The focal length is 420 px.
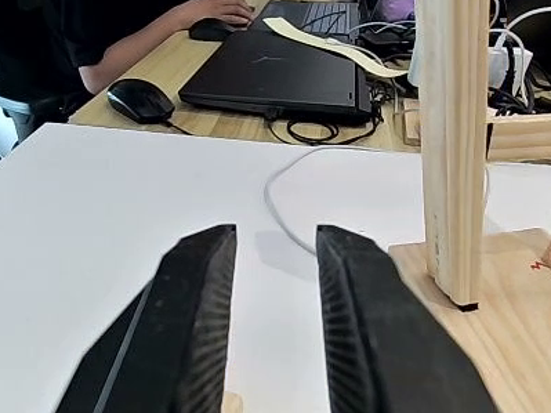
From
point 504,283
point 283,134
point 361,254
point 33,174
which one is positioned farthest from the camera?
point 283,134

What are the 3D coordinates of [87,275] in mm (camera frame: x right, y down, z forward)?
(-146, 54, 324)

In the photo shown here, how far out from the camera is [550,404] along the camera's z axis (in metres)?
0.22

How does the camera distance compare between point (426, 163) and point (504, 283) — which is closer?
point (426, 163)

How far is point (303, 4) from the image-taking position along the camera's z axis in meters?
1.13

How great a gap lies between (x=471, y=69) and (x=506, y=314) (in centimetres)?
16.3

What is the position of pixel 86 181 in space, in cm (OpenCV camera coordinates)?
(-19.3, -2.5, 43.1)

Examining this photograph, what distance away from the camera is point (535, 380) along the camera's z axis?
231mm

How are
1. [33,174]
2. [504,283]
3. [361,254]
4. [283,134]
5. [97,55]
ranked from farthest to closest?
[97,55]
[283,134]
[33,174]
[504,283]
[361,254]

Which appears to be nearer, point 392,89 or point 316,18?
point 392,89

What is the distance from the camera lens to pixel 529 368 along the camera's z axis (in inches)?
9.34

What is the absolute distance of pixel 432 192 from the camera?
9.66 inches

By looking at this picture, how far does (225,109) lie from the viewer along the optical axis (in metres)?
0.59

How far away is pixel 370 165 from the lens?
1.542 ft

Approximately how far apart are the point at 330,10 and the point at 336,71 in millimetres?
501

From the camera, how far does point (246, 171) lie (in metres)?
0.45

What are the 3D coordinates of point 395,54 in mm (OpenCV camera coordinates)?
(223, -281, 789)

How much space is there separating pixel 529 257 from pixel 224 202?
0.863ft

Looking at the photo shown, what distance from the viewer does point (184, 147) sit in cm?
49.4

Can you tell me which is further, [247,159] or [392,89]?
[392,89]

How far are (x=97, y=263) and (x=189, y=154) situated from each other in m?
0.19

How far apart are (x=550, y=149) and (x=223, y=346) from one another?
0.787 ft

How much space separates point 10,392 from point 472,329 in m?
0.28
